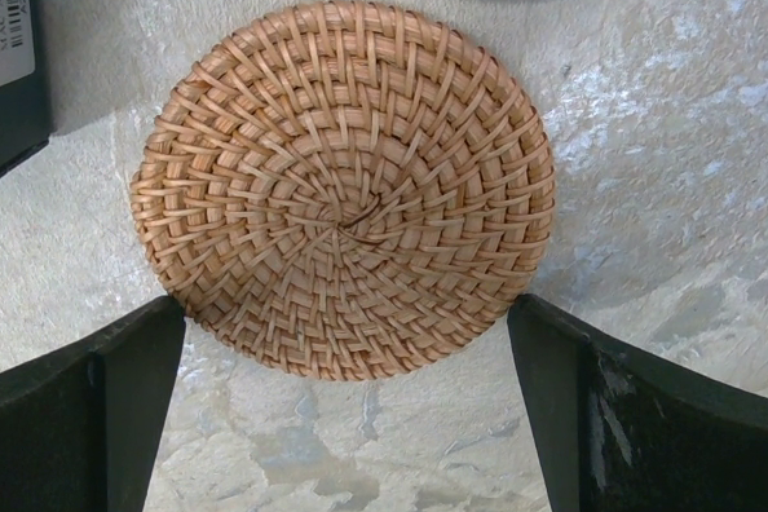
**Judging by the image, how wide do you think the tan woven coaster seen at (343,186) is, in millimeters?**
It's about 94 mm across.

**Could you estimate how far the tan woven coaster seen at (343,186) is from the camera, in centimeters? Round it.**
13 cm, roughly.

